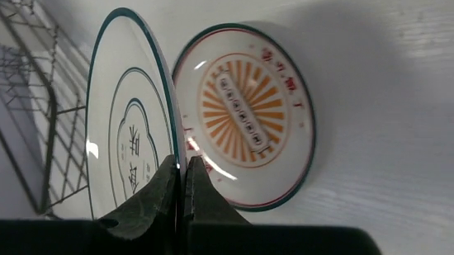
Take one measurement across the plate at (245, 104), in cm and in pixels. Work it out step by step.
Actual size ~ 17.6 cm
Edge pixels: (231, 24), (264, 209)
Size in the image = sqrt((264 - 231)**2 + (209 - 24)**2) = 188 px
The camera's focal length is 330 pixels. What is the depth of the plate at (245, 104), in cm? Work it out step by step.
Depth = focal length * actual size / size in the image = 330 * 17.6 / 188 = 30.9 cm
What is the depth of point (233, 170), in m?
0.336
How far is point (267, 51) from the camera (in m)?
0.278
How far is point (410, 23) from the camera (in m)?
0.202
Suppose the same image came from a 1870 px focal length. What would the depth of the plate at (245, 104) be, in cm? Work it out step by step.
Depth = focal length * actual size / size in the image = 1870 * 17.6 / 188 = 175.1 cm
